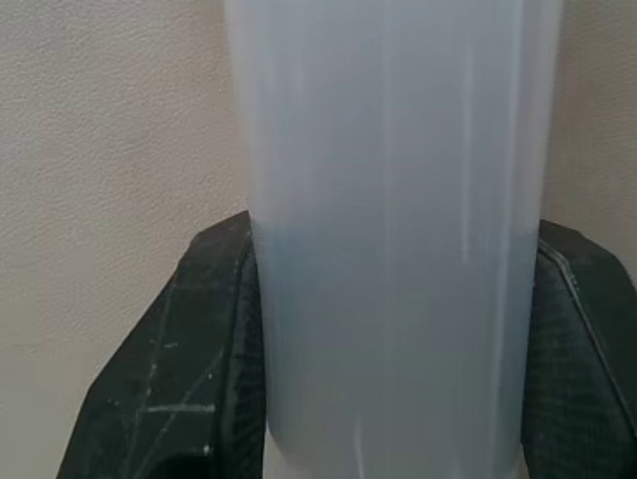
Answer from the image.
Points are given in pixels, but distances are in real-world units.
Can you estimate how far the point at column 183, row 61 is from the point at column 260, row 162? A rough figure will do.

21 millimeters

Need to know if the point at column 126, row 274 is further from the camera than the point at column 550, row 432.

yes

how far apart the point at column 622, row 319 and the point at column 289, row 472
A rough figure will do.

44 millimeters

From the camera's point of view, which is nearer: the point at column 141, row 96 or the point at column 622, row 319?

the point at column 622, row 319

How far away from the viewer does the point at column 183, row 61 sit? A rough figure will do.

89 millimeters

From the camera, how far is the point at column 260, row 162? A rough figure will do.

79 millimeters

